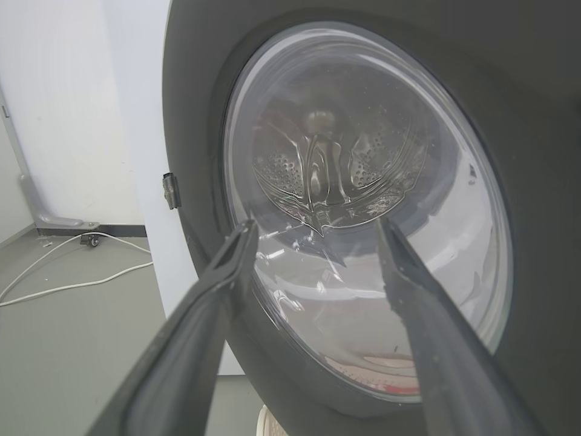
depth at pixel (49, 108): 38.0 inches
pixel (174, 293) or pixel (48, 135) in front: Pixel (174, 293)
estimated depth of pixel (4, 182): 39.8 inches
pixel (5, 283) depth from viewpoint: 37.8 inches
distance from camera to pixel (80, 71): 35.8 inches
